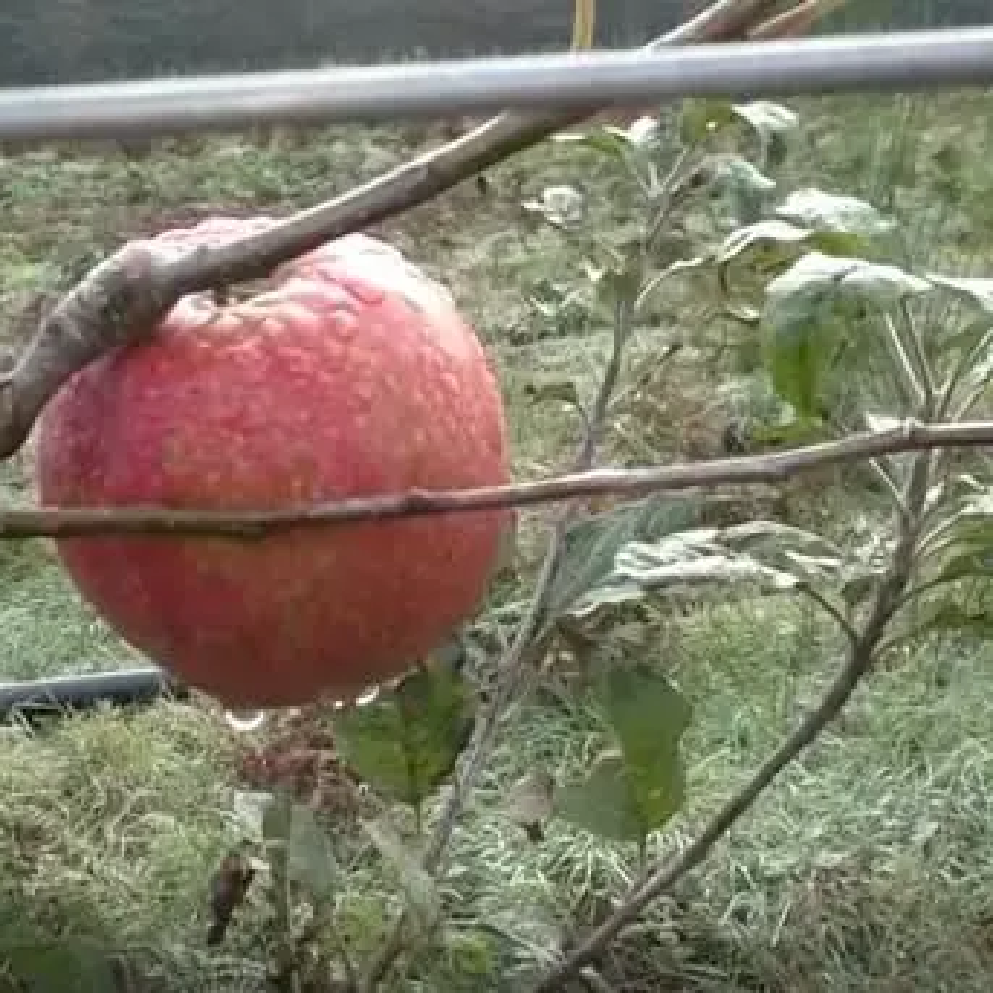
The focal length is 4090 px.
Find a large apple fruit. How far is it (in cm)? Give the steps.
Position in the image: (288, 444)
Edges: (172, 670), (409, 264)
Size in the image = sqrt((409 - 172)**2 + (670 - 264)**2) = 470 px
Real size ~ 7.9 cm
Distance from the camera = focal length * real size / size in the image = 4090 * 7.9 / 470 = 68.7 cm
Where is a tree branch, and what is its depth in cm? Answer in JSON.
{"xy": [554, 487], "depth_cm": 69.9}
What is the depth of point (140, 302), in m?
0.69
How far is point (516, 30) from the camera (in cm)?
120.1
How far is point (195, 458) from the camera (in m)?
0.69
